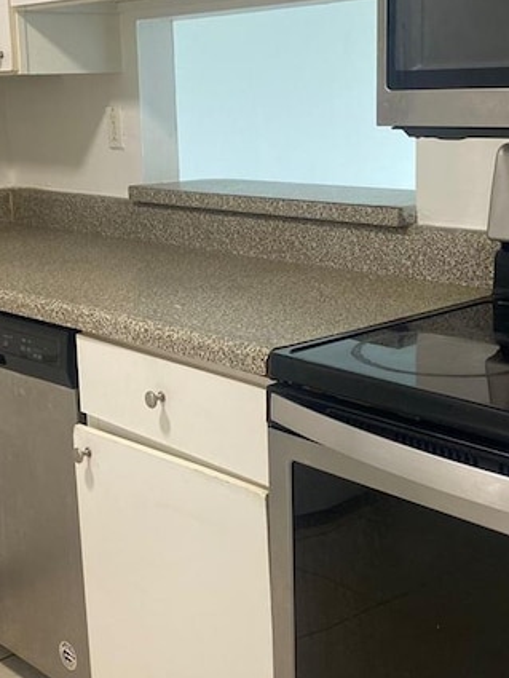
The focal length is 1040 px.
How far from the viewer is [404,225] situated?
1973mm

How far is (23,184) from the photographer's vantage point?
10.1ft

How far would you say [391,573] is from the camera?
135 centimetres

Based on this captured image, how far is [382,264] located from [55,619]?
0.96m

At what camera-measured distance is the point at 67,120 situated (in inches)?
113

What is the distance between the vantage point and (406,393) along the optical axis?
1.27 meters

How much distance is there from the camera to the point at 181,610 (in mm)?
1767

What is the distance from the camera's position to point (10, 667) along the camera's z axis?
7.78 ft

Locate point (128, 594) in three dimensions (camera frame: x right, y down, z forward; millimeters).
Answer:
(-225, 452, 1883)

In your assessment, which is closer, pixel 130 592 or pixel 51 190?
pixel 130 592

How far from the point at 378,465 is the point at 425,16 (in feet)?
2.06

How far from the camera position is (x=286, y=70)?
3485mm

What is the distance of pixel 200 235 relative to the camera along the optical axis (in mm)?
2428

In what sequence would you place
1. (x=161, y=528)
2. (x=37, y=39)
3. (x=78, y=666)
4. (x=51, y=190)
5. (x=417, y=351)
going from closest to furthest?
(x=417, y=351)
(x=161, y=528)
(x=78, y=666)
(x=37, y=39)
(x=51, y=190)

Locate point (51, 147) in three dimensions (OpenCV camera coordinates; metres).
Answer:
(-0.58, -0.55, 2.94)

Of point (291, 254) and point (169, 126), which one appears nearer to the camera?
point (291, 254)

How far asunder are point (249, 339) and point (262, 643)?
0.47 m

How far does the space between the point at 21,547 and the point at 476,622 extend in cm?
117

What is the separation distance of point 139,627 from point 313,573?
1.73 ft

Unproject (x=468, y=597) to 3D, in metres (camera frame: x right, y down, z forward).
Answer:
(0.25, 0.30, 1.26)

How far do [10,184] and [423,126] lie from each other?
1.91m

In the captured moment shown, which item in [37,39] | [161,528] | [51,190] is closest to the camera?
[161,528]

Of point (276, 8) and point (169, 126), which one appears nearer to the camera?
point (276, 8)
